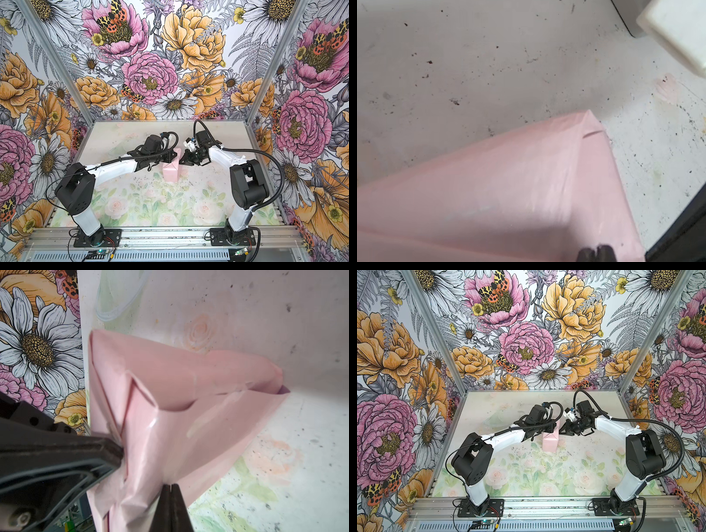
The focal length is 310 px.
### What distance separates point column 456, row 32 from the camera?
244 mm

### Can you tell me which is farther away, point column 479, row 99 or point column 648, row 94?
Point column 648, row 94

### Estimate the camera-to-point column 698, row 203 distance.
120 mm

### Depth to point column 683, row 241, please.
112 mm

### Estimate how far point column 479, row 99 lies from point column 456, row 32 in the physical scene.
50 mm

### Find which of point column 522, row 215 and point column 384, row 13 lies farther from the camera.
Point column 384, row 13

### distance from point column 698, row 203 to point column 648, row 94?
194 mm

